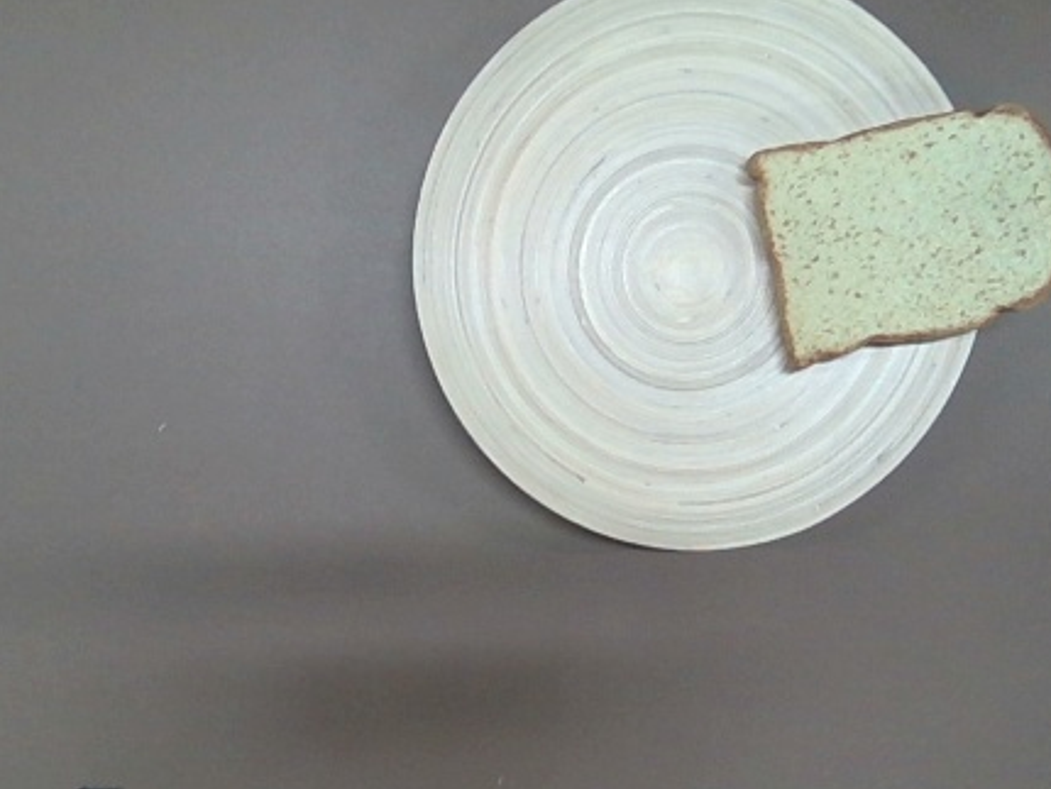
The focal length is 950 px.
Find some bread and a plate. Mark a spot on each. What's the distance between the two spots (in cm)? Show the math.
Bread: at (910, 230), depth ≈ 47.6 cm
Plate: at (590, 260), depth ≈ 51.4 cm
Offset in the image plane ≈ 15.8 cm
Depth offset = 51.4 − 47.6 = 3.8 cm
Distance = √(offset in the image plane² + depth offset²) = √(15.8² + 3.8²) = 16.3 cm
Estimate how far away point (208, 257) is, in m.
0.517
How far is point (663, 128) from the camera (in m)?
0.504
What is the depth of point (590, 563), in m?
0.542
